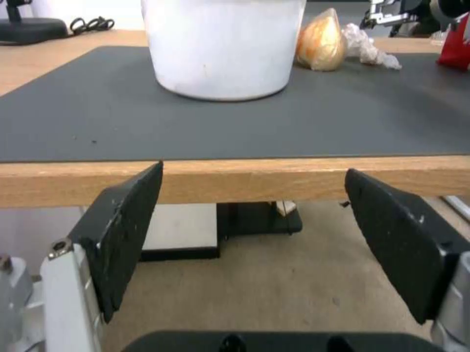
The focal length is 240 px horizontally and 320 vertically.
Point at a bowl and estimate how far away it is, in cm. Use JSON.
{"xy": [220, 49], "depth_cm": 23.7}
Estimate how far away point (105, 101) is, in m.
0.262
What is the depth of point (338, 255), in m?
1.171
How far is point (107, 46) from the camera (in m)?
0.483
